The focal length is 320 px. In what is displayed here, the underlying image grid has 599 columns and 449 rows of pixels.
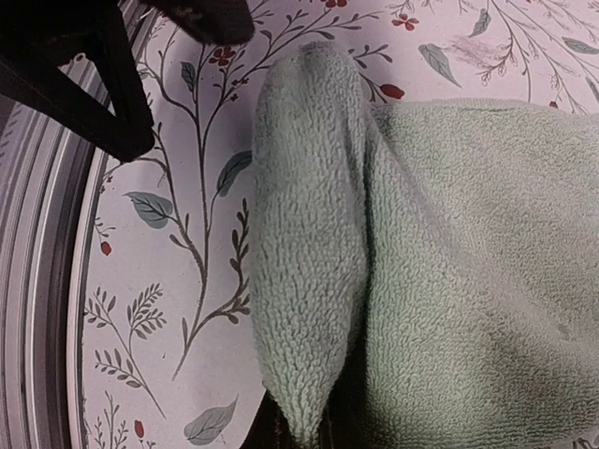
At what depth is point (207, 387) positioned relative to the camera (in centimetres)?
11.0

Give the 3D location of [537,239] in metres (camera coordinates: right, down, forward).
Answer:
(0.084, 0.006, 0.092)

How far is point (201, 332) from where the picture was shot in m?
0.117

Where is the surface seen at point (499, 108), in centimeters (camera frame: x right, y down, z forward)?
(8.3, -4.8, 11.0)

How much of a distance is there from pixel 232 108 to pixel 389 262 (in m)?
0.106

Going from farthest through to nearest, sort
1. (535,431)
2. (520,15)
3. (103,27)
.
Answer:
(520,15)
(103,27)
(535,431)

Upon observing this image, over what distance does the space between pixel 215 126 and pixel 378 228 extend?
0.095 meters

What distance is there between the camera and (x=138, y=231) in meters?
0.136

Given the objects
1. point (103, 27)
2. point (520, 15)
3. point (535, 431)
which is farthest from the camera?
point (520, 15)

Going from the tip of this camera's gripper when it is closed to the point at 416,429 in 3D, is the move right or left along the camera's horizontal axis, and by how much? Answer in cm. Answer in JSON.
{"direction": "right", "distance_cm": 3.3}

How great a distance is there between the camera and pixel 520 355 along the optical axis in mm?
74

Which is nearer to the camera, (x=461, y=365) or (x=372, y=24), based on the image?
(x=461, y=365)

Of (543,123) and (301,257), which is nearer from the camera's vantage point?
(301,257)

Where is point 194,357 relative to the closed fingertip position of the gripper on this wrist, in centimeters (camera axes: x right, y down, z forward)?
(-4.4, 0.2, 2.1)

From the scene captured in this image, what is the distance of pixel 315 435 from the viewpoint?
0.067 metres

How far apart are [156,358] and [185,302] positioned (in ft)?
0.095

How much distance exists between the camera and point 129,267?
13.2 centimetres

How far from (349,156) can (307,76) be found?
0.029 metres

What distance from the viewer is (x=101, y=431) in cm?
11.1

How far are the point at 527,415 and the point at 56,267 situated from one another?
0.773ft

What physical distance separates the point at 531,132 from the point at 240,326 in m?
0.141

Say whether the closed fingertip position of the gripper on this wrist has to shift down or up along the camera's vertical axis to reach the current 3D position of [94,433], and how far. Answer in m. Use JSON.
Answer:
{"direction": "down", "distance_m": 0.052}

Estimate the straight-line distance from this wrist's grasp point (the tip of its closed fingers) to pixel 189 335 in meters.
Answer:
0.053

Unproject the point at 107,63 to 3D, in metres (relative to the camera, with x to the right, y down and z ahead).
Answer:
(-0.073, -0.060, 0.095)

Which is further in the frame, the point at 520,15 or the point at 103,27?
the point at 520,15

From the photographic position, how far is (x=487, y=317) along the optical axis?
79mm

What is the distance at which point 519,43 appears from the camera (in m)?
0.130
